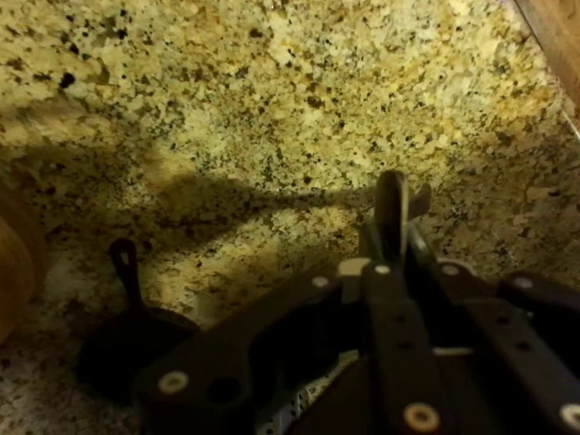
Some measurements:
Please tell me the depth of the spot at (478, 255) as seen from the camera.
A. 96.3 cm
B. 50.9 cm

B.

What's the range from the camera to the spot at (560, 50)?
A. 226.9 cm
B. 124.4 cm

B.

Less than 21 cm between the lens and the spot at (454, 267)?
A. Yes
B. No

A.

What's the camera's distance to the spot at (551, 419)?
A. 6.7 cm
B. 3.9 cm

A.

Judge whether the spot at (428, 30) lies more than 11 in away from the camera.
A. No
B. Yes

B.

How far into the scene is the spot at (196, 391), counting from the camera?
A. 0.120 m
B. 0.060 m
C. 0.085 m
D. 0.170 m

C.

